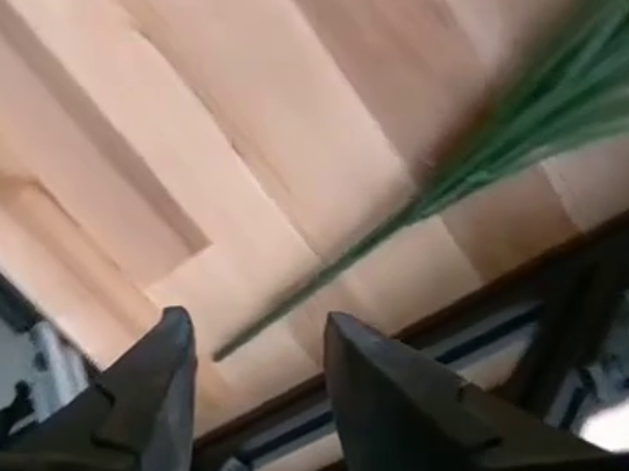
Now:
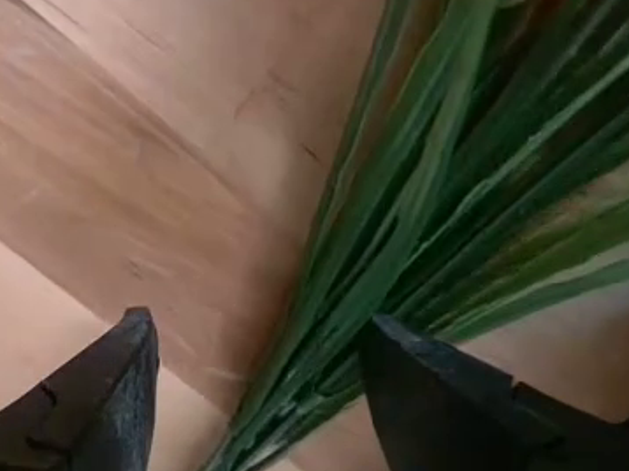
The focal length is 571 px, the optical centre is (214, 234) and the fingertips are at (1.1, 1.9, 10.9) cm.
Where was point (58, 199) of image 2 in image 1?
[379, 44]
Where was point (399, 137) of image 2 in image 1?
[577, 36]
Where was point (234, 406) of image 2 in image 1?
[422, 179]
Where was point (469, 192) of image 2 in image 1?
[603, 69]
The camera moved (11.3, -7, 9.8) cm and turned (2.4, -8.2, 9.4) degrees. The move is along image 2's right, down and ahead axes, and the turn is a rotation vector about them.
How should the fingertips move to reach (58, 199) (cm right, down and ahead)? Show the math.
In image 1: (379, 44)
Lens distortion: small
Without the rotation = (379, 44) rotated by (-2.4, 8.2, -9.4) degrees = (435, 30)
Parallax in x = 435 - 58 = 377 px
Pixels from centre = 435 - 214 = 221 px
Depth = (focal length * move right - pixels from centre * move ahead) / parallax = (571 * 11.3 - 221 * 9.8) / 377 = (6452.3 - 2165.8) / 377 = 4286.5 / 377 = 11.4 cm
Right of the camera = (x - centre x) * depth / focal length = (58 - 214) * 11.4 / 571 = -3.1 cm
Down from the camera = (y - centre y) * depth / focal length = (199 - 234) * 11.4 / 571 = -0.7 cm
From the fingertips = (right, down, depth) - fingertips = (-3.1, -0.7, 11.4) - (1.1, 1.9, 10.9) = (-4.2, -2.6, 0.5) cm
Between the fingers? no
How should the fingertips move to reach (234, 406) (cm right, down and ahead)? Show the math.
In image 1: (422, 179)
Lens distortion: small
Without the rotation = (422, 179) rotated by (-2.4, 8.2, -9.4) degrees = (508, 158)
Parallax in x = 508 - 234 = 274 px
Pixels from centre = 508 - 214 = 294 px
Depth = (focal length * move right - pixels from centre * move ahead) / parallax = (571 * 11.3 - 294 * 9.8) / 274 = (6452.3 - 2881.2) / 274 = 3571.1 / 274 = 13.0 cm
Right of the camera = (x - centre x) * depth / focal length = (234 - 214) * 13.0 / 571 = 0.5 cm
Down from the camera = (y - centre y) * depth / focal length = (406 - 234) * 13.0 / 571 = 3.9 cm
From the fingertips = (right, down, depth) - fingertips = (0.5, 3.9, 13.0) - (1.1, 1.9, 10.9) = (-0.6, 2.0, 2.1) cm
Between the fingers? no
